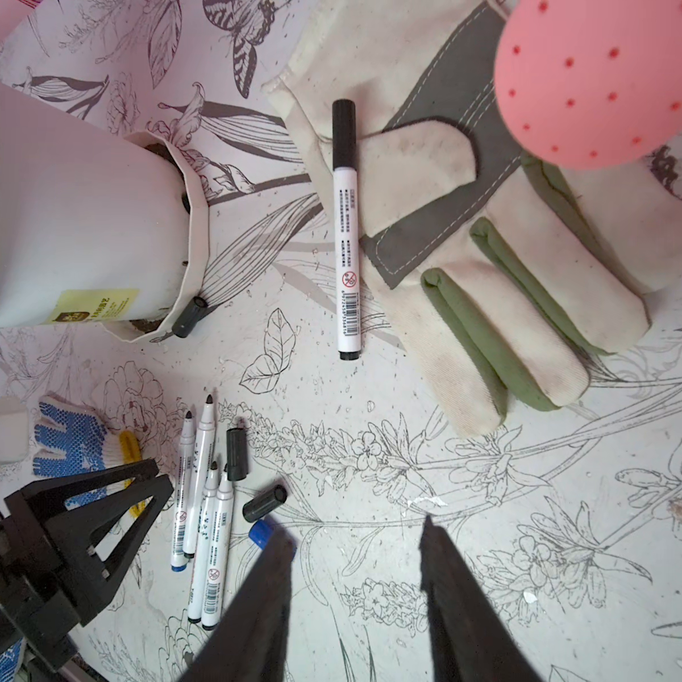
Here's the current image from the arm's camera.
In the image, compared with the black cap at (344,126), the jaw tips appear lower.
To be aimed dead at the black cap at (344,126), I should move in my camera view up.
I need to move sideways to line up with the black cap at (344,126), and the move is 3 mm to the left.
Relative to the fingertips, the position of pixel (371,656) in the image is lower.
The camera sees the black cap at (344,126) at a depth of 213 mm.
